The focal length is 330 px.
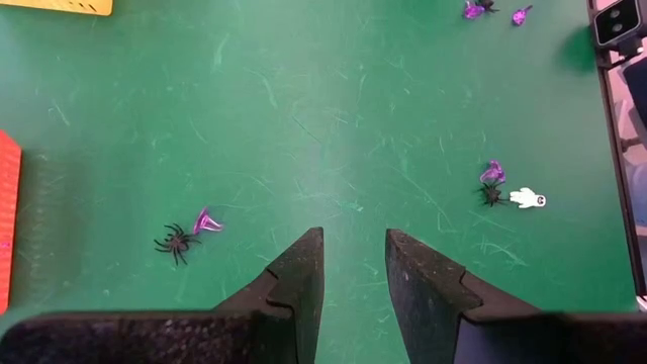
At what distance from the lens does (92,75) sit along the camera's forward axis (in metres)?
0.275

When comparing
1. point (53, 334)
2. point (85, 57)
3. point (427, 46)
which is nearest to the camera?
point (53, 334)

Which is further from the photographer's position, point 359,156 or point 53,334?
point 359,156

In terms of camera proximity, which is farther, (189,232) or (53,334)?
(189,232)

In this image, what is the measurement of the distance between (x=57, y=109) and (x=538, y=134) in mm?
465

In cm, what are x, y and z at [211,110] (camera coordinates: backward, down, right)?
(-29.1, -6.6, -10.2)

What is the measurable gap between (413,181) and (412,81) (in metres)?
0.106

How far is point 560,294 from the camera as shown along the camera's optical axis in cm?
33.0

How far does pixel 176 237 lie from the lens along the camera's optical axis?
26.6cm

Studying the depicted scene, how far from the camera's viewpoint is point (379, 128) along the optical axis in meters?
0.322

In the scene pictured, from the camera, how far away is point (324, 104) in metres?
0.314

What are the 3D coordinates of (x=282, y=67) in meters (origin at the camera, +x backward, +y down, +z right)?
(-0.312, -0.113, -0.042)

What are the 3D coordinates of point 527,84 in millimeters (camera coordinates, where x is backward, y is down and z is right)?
(-369, -114, 229)

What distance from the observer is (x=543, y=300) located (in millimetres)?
325

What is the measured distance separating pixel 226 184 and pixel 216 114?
0.064m

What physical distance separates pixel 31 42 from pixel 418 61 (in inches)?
13.80

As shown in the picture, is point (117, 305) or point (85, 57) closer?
point (117, 305)

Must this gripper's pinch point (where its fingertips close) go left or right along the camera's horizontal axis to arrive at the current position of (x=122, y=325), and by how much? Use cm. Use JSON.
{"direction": "left", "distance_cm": 3.2}

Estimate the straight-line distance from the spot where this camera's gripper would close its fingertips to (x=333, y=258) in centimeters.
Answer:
18.6

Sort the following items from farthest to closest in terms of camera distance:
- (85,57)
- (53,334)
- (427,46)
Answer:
(427,46), (85,57), (53,334)

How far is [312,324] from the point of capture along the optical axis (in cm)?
7.8

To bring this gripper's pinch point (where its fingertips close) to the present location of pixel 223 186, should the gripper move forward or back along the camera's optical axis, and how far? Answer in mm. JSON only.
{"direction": "forward", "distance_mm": 172}

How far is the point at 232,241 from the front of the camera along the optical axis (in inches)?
10.83

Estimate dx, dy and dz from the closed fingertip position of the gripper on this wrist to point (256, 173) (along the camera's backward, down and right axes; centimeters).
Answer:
(-18.0, -2.9, -7.2)

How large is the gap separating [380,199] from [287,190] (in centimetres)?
8.8

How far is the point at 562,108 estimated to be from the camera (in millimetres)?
373

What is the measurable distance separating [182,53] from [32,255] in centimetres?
20.2
